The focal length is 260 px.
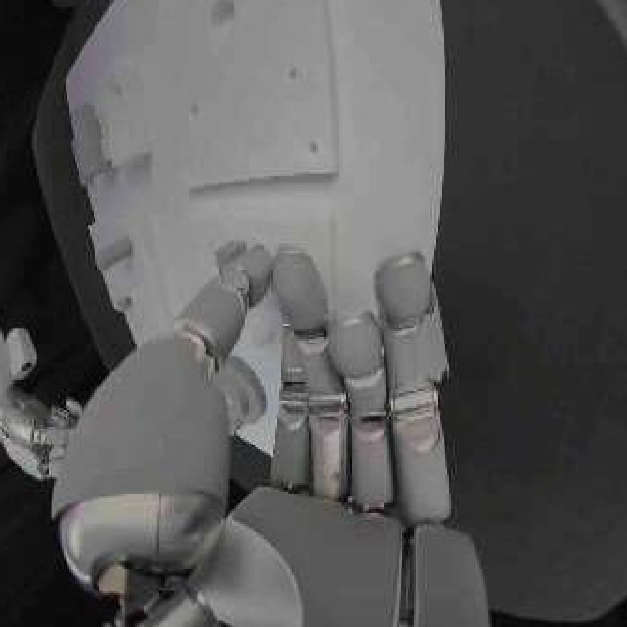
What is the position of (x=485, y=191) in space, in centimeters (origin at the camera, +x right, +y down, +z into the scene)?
(8.7, -4.9, 10.9)

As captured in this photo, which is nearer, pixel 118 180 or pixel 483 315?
pixel 483 315

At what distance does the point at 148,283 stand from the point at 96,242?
11.8 cm

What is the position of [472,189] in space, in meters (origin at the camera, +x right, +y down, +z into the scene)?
(0.081, -0.050, 0.112)

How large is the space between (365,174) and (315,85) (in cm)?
4.5

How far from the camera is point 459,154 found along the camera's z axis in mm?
109

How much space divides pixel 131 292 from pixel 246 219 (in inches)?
7.57

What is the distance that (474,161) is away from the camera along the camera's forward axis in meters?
0.107

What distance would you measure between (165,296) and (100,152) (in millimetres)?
138

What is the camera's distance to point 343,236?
144 millimetres

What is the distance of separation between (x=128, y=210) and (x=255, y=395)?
0.650ft

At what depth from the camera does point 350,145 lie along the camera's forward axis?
0.124 m

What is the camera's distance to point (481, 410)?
0.503 ft

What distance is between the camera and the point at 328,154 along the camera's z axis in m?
0.123

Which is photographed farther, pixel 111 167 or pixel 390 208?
pixel 111 167

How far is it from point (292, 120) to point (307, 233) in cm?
5.0

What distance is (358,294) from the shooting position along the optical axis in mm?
154

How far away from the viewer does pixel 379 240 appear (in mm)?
138

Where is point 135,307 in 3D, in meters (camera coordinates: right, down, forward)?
(-0.210, -0.010, 0.256)

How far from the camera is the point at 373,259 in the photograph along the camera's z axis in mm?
143

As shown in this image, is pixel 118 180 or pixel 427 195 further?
pixel 118 180
